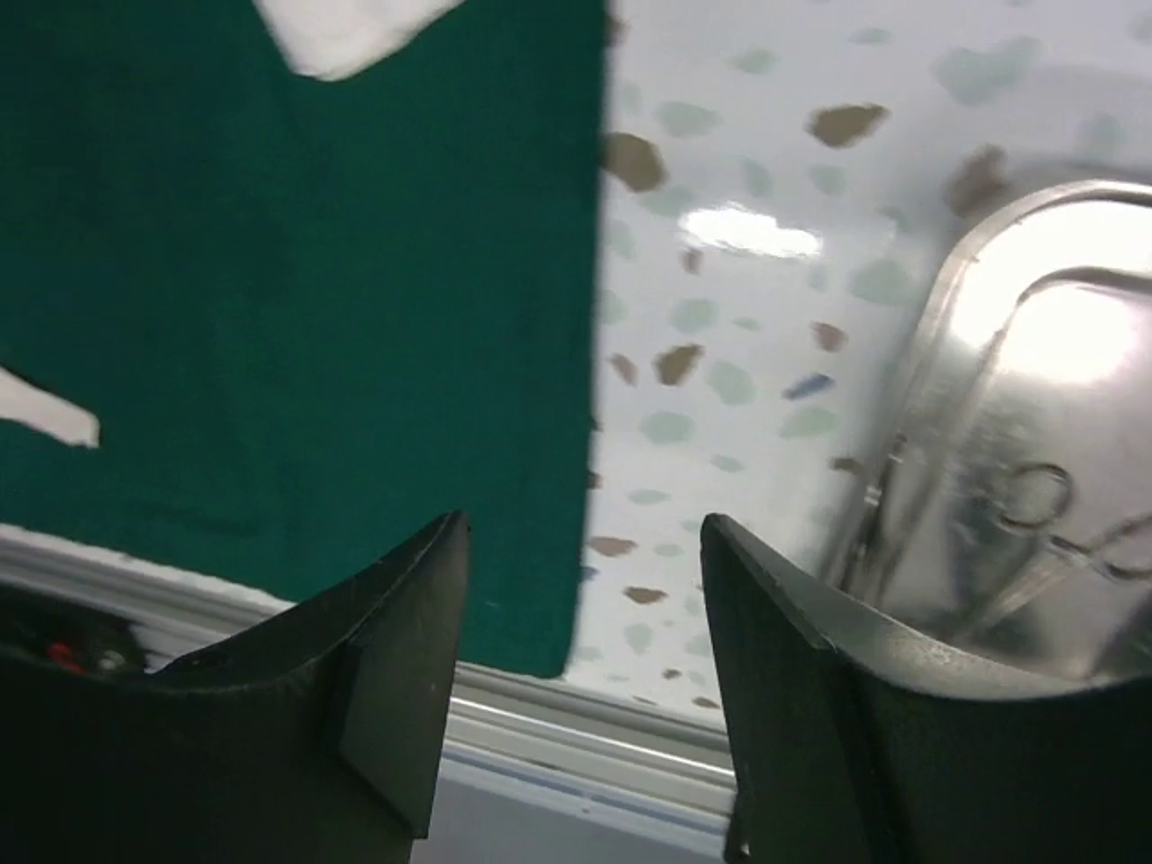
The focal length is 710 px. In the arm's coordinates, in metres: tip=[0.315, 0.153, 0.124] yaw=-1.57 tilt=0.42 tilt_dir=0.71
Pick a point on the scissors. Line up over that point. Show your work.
Scissors: pixel (1037, 490)
Spot straight below the gripper: (682, 323)
Error right in the image ≈ 0.125 m
Error up in the image ≈ -0.047 m
Image right, in the arm's axes = (cos(yaw), sin(yaw)) = (cos(-1.57), sin(-1.57)) = (0.001, -1.000)
Image up, in the arm's axes = (-sin(yaw), cos(yaw)) = (1.000, 0.001)
Move = error right × image right + error up × image up = 0.125 × (0.001, -1.000) + (-0.047) × (1.000, 0.001) = (-0.047, -0.125) m
Target = tip + move = (0.315, 0.153) + (-0.047, -0.125) = (0.268, 0.028) m
Length of the move = √((-0.047)² + (-0.125)²) = 0.134 m
Lined up to begin with (within 0.02 m)? 0.134 ≥ 0.02, so no
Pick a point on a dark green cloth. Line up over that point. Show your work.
Dark green cloth: pixel (310, 292)
Spot straight below the gripper: (682, 323)
Error right in the image ≈ -0.147 m
Error up in the image ≈ -0.002 m
Image right, in the arm's axes = (cos(yaw), sin(yaw)) = (cos(-1.57), sin(-1.57)) = (0.001, -1.000)
Image up, in the arm's axes = (-sin(yaw), cos(yaw)) = (1.000, 0.001)
Move = error right × image right + error up × image up = -0.147 × (0.001, -1.000) + (-0.002) × (1.000, 0.001) = (-0.002, 0.147) m
Target = tip + move = (0.315, 0.153) + (-0.002, 0.147) = (0.313, 0.300) m
Length of the move = √((-0.002)² + 0.147²) = 0.147 m
Lined up to begin with (within 0.02 m)? 0.147 ≥ 0.02, so no
